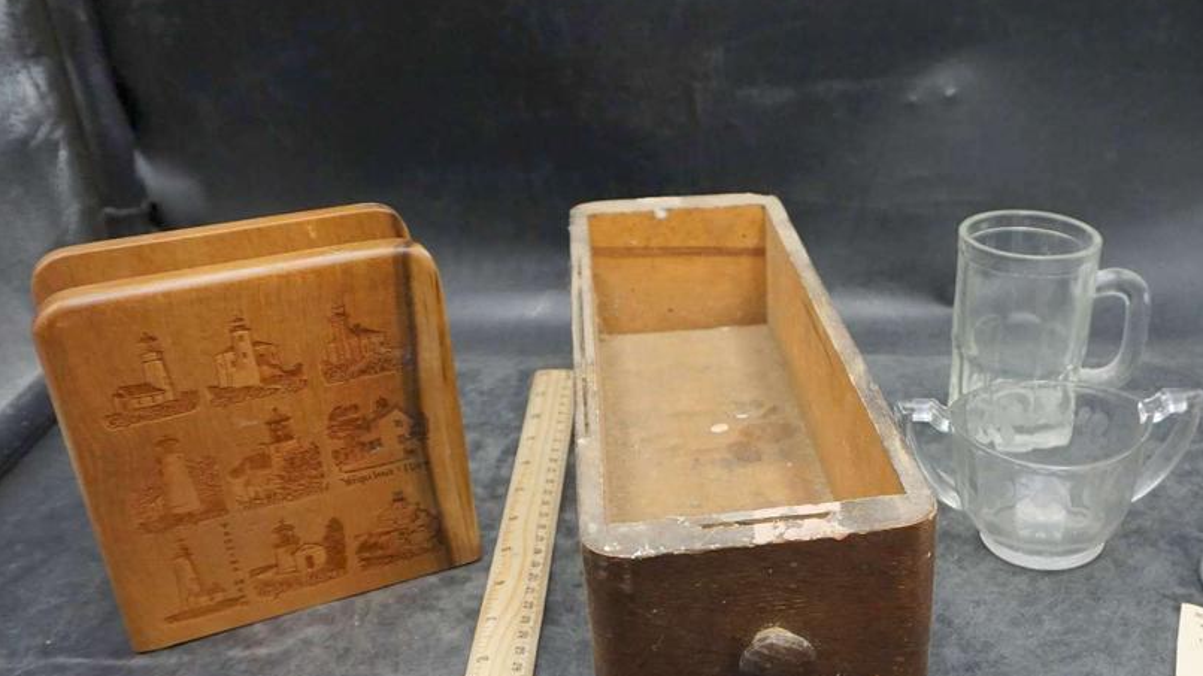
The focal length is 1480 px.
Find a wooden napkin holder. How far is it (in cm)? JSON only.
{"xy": [257, 412], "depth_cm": 59.4}
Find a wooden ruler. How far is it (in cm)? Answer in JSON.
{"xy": [517, 579], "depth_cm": 65.9}
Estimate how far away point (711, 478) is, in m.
0.689
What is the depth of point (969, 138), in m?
0.939
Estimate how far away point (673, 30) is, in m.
0.885
